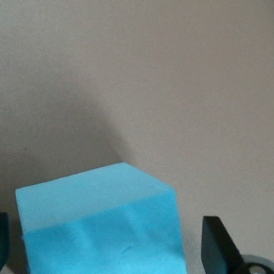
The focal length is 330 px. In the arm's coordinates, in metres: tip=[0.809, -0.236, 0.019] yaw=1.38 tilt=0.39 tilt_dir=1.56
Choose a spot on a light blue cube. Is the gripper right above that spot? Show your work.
Light blue cube: pixel (100, 239)
Going straight down, the gripper lands at: (105, 232)
Offset right in the picture ≈ -0.015 m
Offset up in the picture ≈ 0.014 m (as if seen from straight overhead; perspective puts the point's pixel below the landing spot)
Picture right, in the arm's axes = (cos(yaw), sin(yaw)) = (cos(1.38), sin(1.38)) = (0.190, 0.982)
Picture up, in the arm's axes = (-sin(yaw), cos(yaw)) = (-0.982, 0.190)
Move = offset right · picture right + offset up · picture up = -0.015 · (0.190, 0.982) + 0.014 · (-0.982, 0.190) = (-0.017, -0.012) m
Goal = tip + move = (0.809, -0.236) + (-0.017, -0.012) = (0.792, -0.248) m
Distance to move = √((-0.017)² + (-0.012)²) = 0.021 m
Lined up (within 0.02 m)? 0.021 ≥ 0.02, so no
